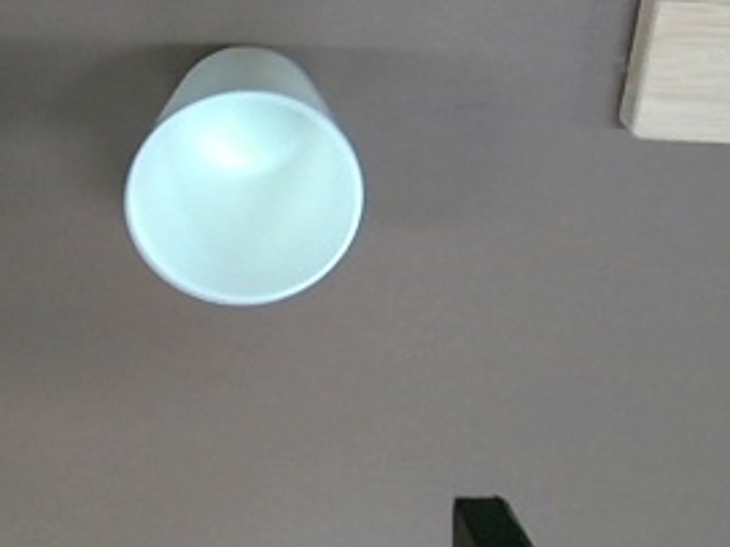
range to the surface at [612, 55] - 0.411 metres
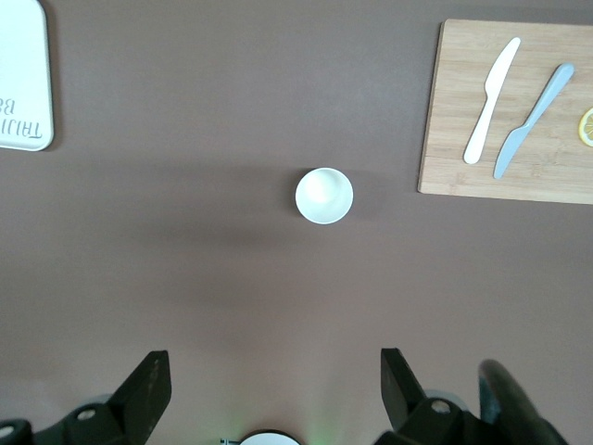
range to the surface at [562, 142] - 0.514 metres
